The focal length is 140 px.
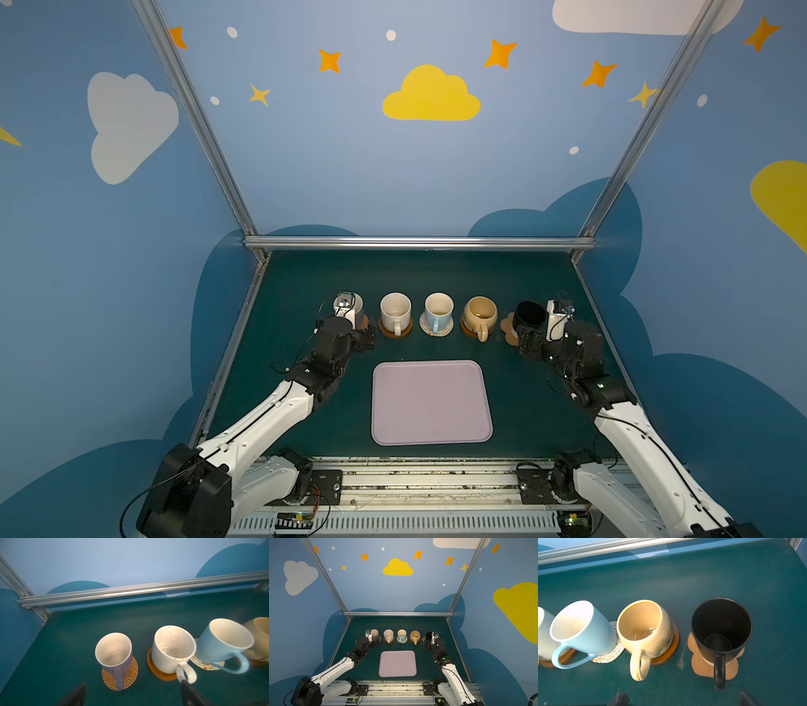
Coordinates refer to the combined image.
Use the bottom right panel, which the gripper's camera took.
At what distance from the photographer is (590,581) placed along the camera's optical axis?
0.519 m

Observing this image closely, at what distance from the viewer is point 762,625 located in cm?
29.4

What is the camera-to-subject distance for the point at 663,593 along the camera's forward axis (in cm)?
40.9

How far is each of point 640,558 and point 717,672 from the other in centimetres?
49.0

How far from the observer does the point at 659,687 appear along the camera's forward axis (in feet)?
0.903

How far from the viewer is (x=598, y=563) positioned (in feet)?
1.845

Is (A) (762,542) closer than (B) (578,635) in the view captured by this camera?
No

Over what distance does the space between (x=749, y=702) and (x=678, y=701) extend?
0.663 feet

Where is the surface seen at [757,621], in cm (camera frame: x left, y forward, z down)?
(-19.2, 30.1, -0.2)

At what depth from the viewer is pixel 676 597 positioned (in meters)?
0.388

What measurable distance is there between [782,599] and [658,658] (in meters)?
0.317

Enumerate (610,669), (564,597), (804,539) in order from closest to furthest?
(610,669)
(804,539)
(564,597)

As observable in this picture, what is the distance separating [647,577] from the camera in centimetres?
46.0

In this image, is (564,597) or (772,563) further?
(564,597)

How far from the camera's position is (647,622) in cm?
30.9

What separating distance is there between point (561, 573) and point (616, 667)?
0.513 metres

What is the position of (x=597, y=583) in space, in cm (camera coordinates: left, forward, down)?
(26.2, 50.0, -12.9)

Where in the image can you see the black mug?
(721, 626)
